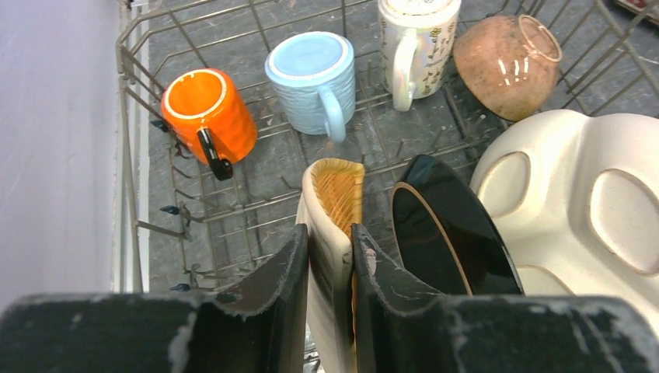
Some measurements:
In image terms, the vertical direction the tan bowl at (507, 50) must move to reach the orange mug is down.
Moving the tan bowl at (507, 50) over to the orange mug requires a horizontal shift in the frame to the left.
